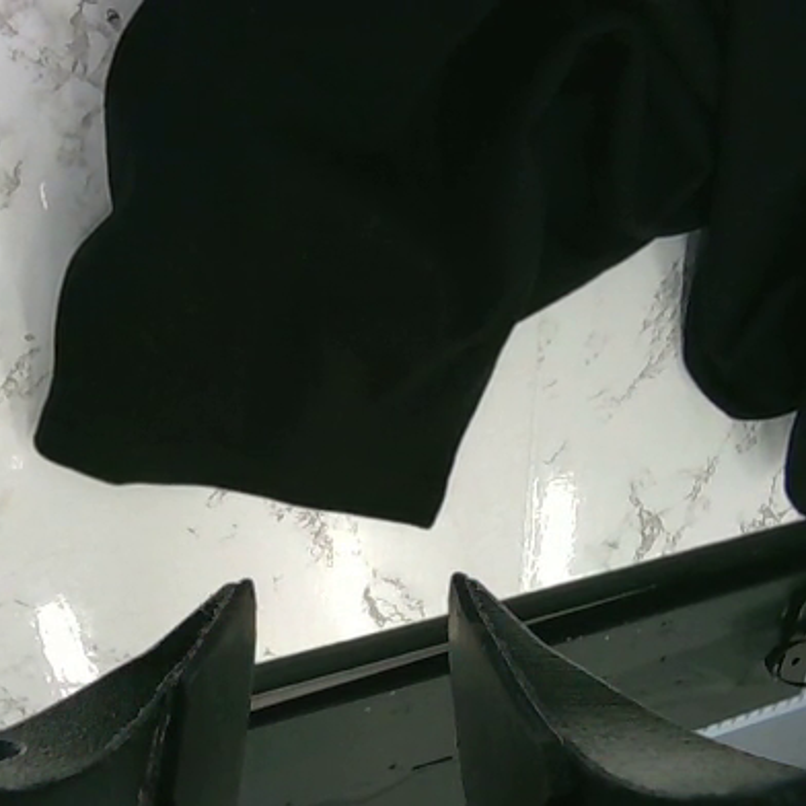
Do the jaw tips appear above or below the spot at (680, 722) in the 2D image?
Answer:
above
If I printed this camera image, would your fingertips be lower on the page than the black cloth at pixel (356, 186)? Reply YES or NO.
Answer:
YES
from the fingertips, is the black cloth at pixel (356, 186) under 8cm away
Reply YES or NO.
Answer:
NO
